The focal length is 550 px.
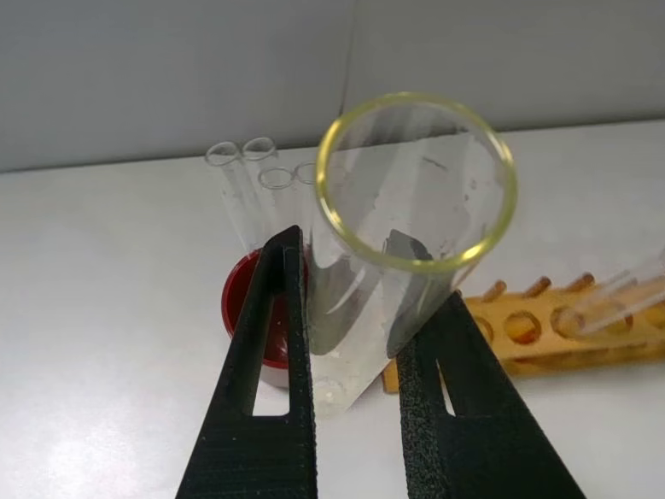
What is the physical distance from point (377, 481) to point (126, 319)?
22.0 centimetres

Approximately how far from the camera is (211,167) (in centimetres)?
47.5

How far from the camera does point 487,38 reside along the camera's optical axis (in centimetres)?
41.0

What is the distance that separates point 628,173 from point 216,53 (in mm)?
366

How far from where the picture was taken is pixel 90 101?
0.404 m

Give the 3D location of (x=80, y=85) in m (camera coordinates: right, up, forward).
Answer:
(-0.181, 0.118, 0.386)

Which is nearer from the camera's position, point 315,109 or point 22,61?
point 22,61

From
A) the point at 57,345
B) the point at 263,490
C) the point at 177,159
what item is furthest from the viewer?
the point at 177,159

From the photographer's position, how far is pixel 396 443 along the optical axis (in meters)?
0.389

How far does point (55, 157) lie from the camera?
1.494 ft

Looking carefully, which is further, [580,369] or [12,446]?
[580,369]

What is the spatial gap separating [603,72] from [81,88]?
1.341 feet

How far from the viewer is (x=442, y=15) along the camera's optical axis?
0.383 meters

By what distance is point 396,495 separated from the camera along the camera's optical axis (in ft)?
1.226

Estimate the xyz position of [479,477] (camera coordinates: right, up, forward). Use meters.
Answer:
(0.019, -0.030, 0.072)

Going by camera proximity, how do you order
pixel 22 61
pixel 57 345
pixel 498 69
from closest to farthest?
pixel 22 61
pixel 57 345
pixel 498 69

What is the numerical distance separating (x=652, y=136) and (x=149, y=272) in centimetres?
46.0

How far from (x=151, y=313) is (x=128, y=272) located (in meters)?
0.041

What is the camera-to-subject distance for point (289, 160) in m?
0.484

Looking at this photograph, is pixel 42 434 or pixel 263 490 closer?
pixel 263 490

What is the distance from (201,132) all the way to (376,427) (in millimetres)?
274

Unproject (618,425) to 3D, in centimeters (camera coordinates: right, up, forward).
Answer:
(20.5, -12.7, 40.5)

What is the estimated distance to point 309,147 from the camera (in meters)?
0.499
